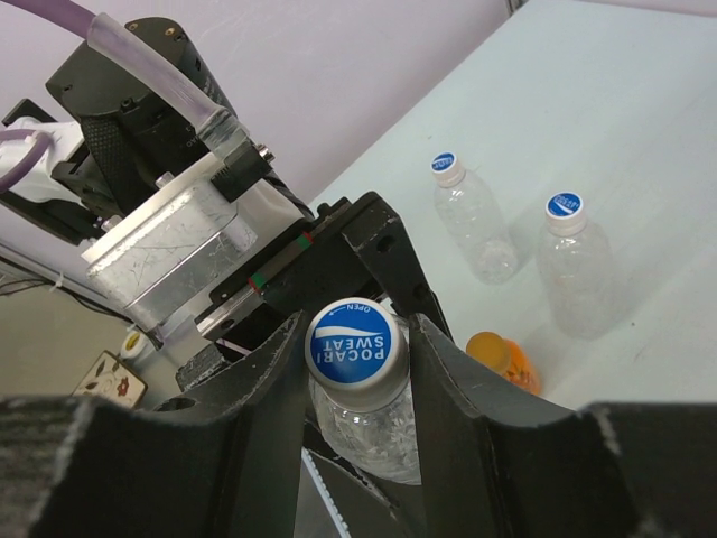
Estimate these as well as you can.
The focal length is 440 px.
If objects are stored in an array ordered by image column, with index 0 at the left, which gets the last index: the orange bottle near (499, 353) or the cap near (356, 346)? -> the orange bottle
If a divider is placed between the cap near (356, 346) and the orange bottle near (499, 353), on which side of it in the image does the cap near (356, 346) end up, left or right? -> left
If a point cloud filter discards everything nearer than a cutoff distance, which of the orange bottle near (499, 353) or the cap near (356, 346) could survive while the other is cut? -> the orange bottle
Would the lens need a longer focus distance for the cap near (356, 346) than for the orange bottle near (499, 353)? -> no
